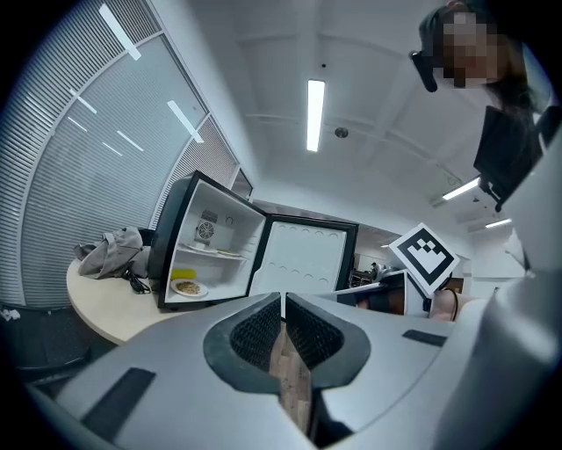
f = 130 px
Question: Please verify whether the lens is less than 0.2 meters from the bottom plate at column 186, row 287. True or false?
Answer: False.

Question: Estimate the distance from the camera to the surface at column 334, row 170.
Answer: 3.024 meters.

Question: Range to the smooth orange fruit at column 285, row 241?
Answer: I can't find the smooth orange fruit in this picture.

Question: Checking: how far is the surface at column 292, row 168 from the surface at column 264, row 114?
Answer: 1.485 meters.

